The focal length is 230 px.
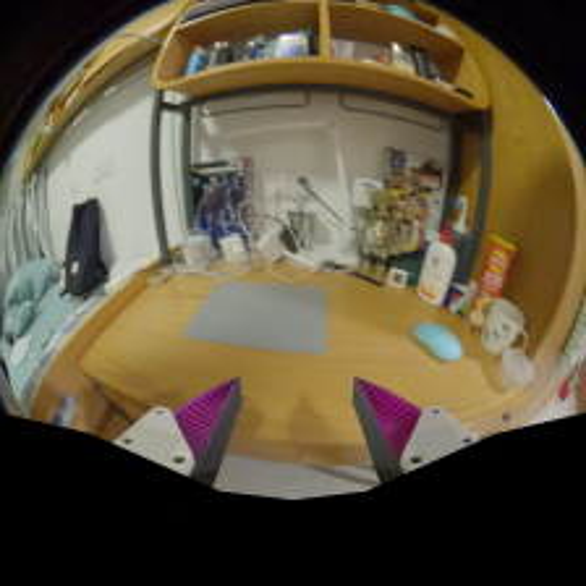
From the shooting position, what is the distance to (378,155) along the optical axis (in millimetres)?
577

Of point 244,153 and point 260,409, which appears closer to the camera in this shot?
point 260,409

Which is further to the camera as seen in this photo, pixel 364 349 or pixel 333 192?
pixel 333 192

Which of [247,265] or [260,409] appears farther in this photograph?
[247,265]

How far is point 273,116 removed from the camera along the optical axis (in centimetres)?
55.0

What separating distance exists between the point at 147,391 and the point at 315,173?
0.69 metres

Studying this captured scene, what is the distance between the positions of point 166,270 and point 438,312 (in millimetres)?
711

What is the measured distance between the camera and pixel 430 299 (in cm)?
47.8

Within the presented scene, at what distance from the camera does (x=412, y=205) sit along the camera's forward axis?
0.58 m

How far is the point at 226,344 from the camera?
37.3cm

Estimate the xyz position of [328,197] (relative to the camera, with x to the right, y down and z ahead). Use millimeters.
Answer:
(109, -297, 671)

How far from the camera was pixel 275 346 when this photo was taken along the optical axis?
14.63 inches

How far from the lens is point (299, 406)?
0.27m

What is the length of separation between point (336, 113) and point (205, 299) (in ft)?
2.12

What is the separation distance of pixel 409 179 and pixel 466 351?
0.48 metres

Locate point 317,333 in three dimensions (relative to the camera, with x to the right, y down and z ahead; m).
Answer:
(0.043, 0.073, 0.402)

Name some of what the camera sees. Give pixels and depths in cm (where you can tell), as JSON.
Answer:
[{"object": "white bottle", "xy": [438, 268], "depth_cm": 43.8}, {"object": "flat grey mouse mat", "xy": [262, 315], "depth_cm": 44.5}, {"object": "wooden tabletop", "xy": [184, 362], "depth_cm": 32.9}, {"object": "orange box", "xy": [495, 265]}, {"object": "wooden shelf", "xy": [315, 74]}]

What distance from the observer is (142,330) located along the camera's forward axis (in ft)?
1.27
